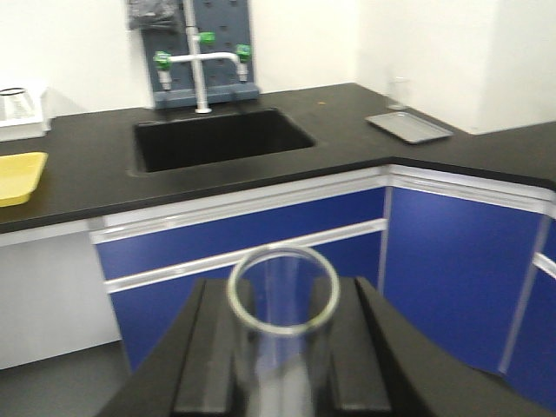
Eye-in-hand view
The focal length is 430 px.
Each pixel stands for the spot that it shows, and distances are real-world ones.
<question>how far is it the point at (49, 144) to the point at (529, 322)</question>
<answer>Close to 145.6 cm.</answer>
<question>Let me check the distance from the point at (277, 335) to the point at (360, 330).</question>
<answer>roughly 2.0 cm</answer>
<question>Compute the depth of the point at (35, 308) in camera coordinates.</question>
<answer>It's 136.2 cm away.</answer>
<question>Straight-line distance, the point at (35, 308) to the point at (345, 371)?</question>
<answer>153.4 cm or so.</answer>
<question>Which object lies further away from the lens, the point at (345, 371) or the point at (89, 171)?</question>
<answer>I think the point at (89, 171).</answer>
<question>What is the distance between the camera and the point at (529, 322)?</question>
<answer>Somewhere near 116.6 cm.</answer>
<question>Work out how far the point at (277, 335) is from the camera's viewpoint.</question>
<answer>About 8.7 cm from the camera.</answer>
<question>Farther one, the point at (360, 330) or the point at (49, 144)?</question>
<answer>I'd go with the point at (49, 144).</answer>
